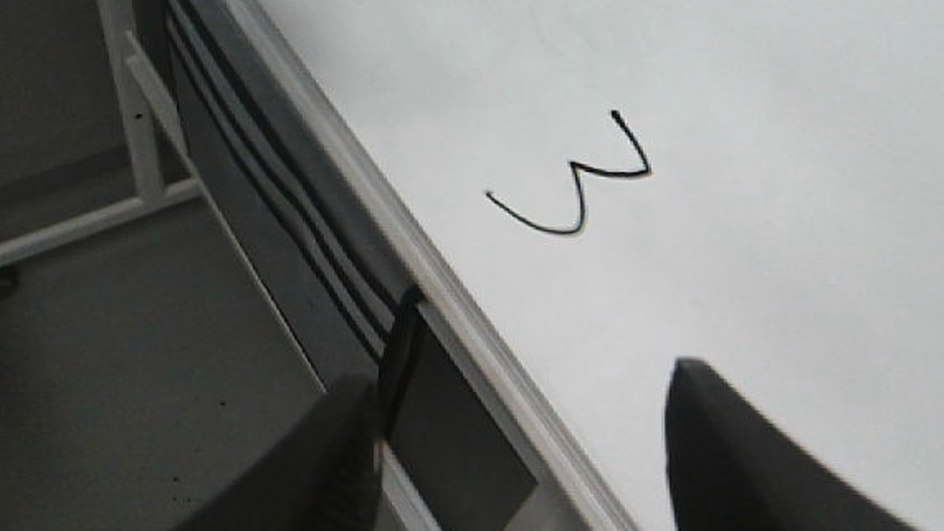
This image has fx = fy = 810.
1. Along the direction of approach, how far does the whiteboard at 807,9 lie ahead of the tips? Tell me briefly.
Still 20.9cm.
2. How far vertically does the whiteboard sit from the gripper's forward line, in the gripper's own frame? Tell me briefly.
Approximately 3.2cm up.
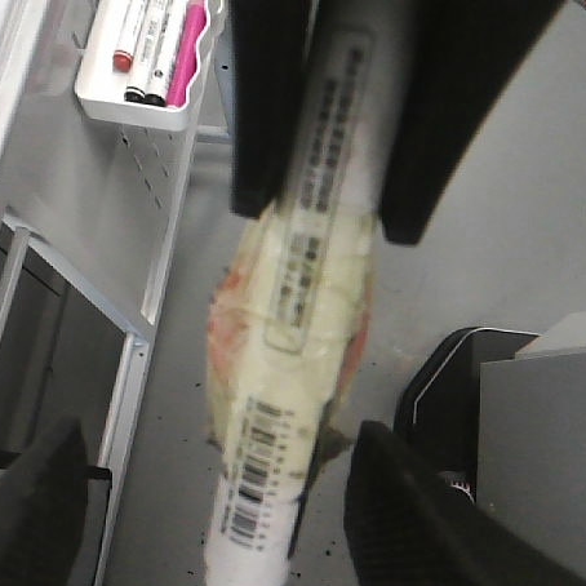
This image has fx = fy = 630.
3. Along the direction of approach, how far does the marker at 128,41 lie ahead of the tips? Tell me briefly.
Still 41.8cm.
4. How far vertically does the marker at 128,41 sit from the gripper's forward line, in the gripper's own frame? Tell me briefly.
Approximately 7.4cm up.
